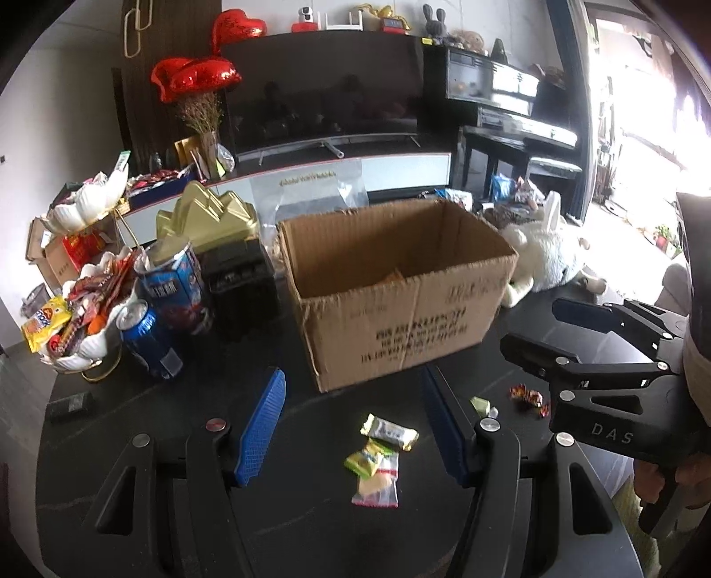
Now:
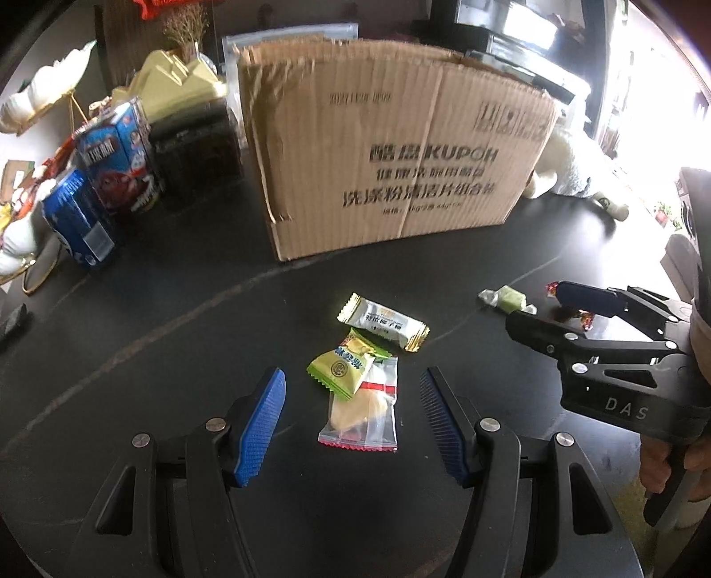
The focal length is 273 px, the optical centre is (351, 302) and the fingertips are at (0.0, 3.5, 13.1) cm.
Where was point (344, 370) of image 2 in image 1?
[365, 463]
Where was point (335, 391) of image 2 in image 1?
[361, 474]
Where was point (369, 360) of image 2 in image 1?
[380, 456]
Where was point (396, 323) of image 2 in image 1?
[396, 433]
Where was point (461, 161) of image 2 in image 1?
[438, 323]
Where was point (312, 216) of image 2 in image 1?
[341, 369]
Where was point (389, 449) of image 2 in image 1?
[393, 506]
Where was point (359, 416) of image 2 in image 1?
[375, 488]
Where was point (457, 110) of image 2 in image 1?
[431, 298]
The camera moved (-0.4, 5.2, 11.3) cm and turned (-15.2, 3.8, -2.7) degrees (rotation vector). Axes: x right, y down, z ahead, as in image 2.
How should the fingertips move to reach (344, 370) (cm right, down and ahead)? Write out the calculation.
Match in image 1: (365, 463)
Lens distortion: too large to triangulate
Depth: about 15.0 cm
Right of the camera = (x - centre x) * depth / focal length = (344 - 351) * 15.0 / 273 = -0.4 cm
Down from the camera = (y - centre y) * depth / focal length = (370 - 302) * 15.0 / 273 = 3.7 cm
From the fingertips = (right, down, depth) - fingertips = (-0.4, 3.7, 15.0) - (0.0, 3.5, 13.1) = (-0.4, 0.2, 1.9) cm
Is that point where the fingertips would close? no
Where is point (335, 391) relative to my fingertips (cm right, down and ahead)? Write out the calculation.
Match in image 1: (361, 474)
Lens distortion: too large to triangulate
Depth: about 14.4 cm
Right of the camera: about -0.9 cm
Down from the camera: about 4.9 cm
From the fingertips = (right, down, depth) - fingertips = (-0.9, 4.9, 14.4) - (0.0, 3.5, 13.1) = (-0.9, 1.4, 1.3) cm
Is that point where the fingertips would close? maybe
